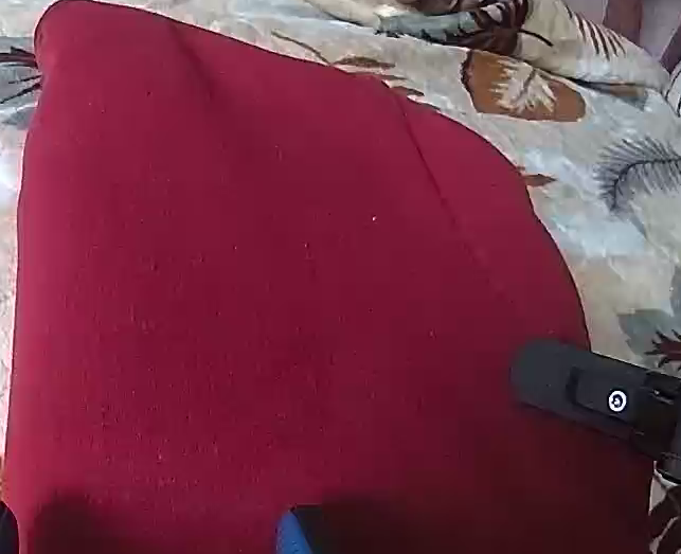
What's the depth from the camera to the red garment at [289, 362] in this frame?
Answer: 6.1 in
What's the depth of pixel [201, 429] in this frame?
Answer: 5.3 in
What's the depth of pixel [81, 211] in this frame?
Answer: 6.3 in
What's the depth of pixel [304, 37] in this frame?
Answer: 16.1 in
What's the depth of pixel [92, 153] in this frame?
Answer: 6.8 in
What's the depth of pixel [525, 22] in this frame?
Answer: 20.4 in
